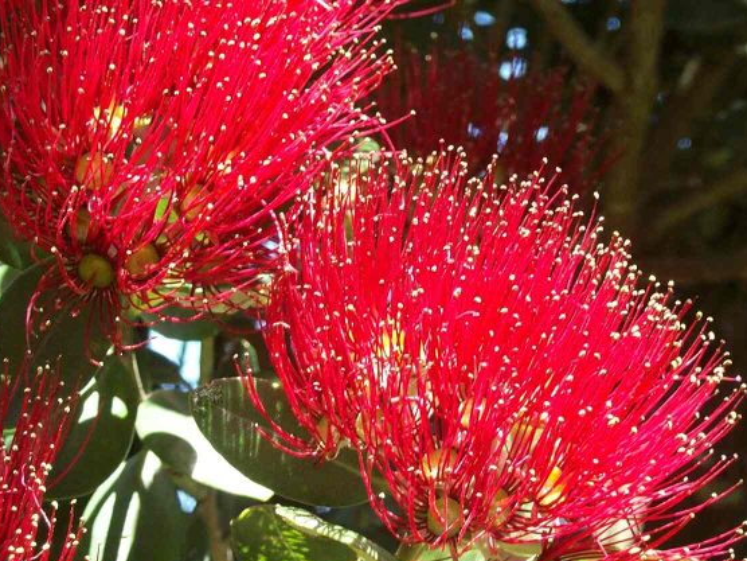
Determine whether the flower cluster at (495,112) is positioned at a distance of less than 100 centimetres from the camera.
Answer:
yes
